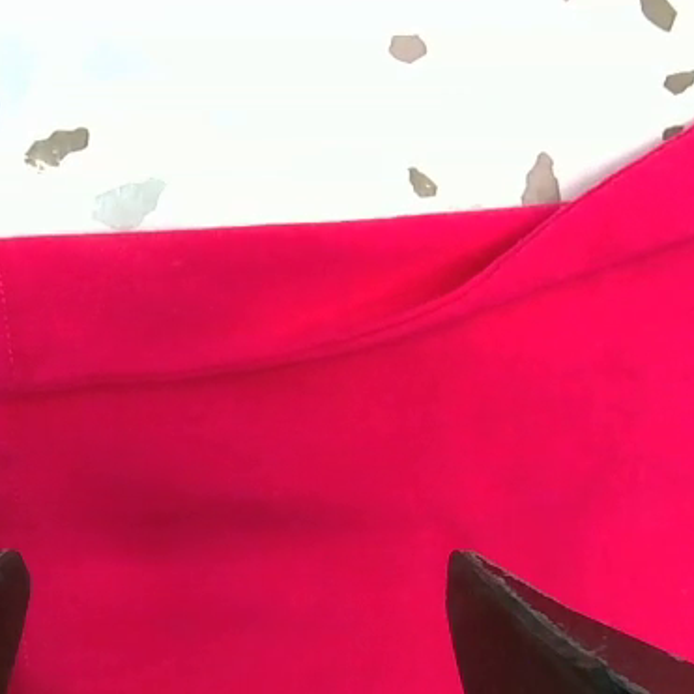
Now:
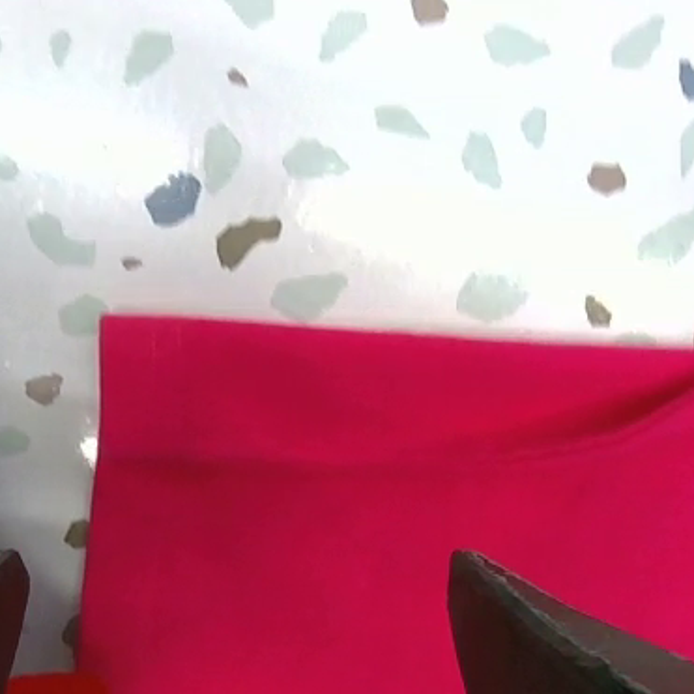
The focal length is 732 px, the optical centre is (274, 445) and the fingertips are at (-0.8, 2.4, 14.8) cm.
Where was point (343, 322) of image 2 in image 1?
[168, 225]
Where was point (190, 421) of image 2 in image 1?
[25, 348]
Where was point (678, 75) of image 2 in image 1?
out of view
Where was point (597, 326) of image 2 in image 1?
[425, 196]
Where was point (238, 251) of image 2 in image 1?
[48, 166]
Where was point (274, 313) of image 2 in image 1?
[95, 224]
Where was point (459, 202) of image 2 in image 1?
[270, 85]
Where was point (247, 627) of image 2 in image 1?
[121, 558]
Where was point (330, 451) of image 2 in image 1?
[176, 359]
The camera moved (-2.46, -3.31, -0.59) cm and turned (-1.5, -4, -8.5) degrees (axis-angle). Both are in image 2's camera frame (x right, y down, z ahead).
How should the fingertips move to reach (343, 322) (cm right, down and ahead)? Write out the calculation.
Match in image 1: (168, 225)
Lens distortion: small
Corrected for the turn = (168, 225) rotated by (1.5, 4, 8.5) degrees = (254, 196)
Disparity in y = 196 - 322 = -126 px
Pixels from centre = 196 - 445 = -249 px
Depth = (focal length * move down - pixels from centre * move ahead) / disparity = (732 * (-3.31) - (-249) * (-0.59)) / (-126) = (-2422.92 - 146.91) / (-126) = -2569.83 / (-126) = 20.4 cm
Right of the camera = (x - centre x) * depth / focal length = (343 - 274) * 20.4 / 732 = 1.9 cm
Down from the camera = (y - centre y) * depth / focal length = (322 - 445) * 20.4 / 732 = -3.4 cm
From the fingertips = (right, down, depth) - fingertips = (1.9, -3.4, 20.4) - (-0.8, 2.4, 14.8) = (2.7, -5.8, 5.6) cm
Is that point where the fingertips would close? no
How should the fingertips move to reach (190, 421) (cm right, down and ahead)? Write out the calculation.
Match in image 1: (25, 348)
Lens distortion: small
Corrected for the turn = (25, 348) rotated by (1.5, 4, 8.5) degrees = (98, 299)
Disparity in y = 299 - 421 = -122 px
Pixels from centre = 299 - 445 = -146 px
Depth = (focal length * move down - pixels from centre * move ahead) / disparity = (732 * (-3.31) - (-146) * (-0.59)) / (-122) = (-2422.92 - 86.14) / (-122) = -2509.06 / (-122) = 20.6 cm
Right of the camera = (x - centre x) * depth / focal length = (190 - 274) * 20.6 / 732 = -2.4 cm
Down from the camera = (y - centre y) * depth / focal length = (421 - 445) * 20.6 / 732 = -0.7 cm
From the fingertips = (right, down, depth) - fingertips = (-2.4, -0.7, 20.6) - (-0.8, 2.4, 14.8) = (-1.6, -3.1, 5.8) cm
Is that point where the fingertips would close? no
